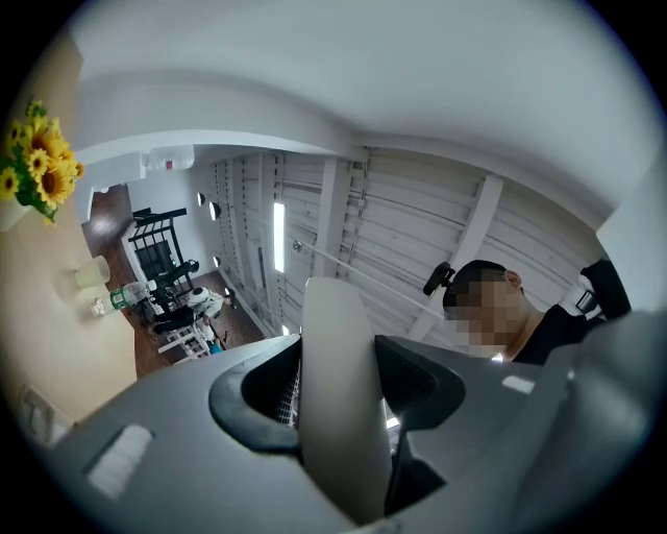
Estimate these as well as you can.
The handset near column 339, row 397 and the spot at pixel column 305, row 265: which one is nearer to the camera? handset near column 339, row 397
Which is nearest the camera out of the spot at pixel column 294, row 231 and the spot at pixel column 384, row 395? spot at pixel column 384, row 395
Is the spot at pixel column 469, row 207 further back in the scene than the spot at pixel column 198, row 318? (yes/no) No
